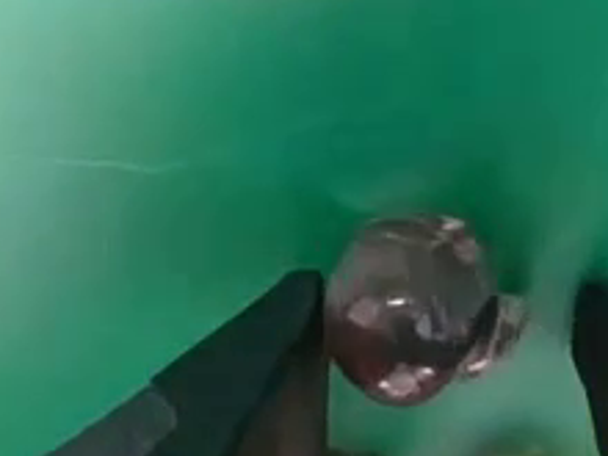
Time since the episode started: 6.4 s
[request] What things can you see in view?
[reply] I can see a shiny, translucent round object, a green surface, and dark gripper fingers.
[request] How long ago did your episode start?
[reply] 6.4 seconds ago
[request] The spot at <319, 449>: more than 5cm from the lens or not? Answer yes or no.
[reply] yes
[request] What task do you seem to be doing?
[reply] Picking up or placing a small object
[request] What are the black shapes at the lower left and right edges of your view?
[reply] They look like the fingers of my gripper.
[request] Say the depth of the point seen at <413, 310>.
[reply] approximately 9.2cm
